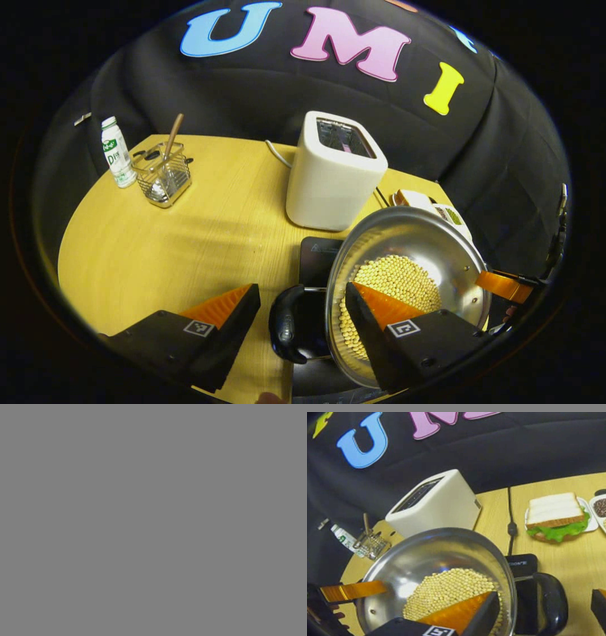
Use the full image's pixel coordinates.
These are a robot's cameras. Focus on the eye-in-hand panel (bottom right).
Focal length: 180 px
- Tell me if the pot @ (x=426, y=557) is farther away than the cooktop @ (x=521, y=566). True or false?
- true
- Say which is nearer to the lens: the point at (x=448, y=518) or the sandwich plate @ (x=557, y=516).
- the sandwich plate @ (x=557, y=516)
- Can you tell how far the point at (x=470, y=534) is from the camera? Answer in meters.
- 0.209 m
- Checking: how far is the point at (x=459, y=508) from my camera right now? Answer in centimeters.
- 38.4 cm
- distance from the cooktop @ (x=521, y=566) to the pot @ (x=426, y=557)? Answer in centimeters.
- 14.5 cm
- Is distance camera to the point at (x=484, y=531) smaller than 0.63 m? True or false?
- true
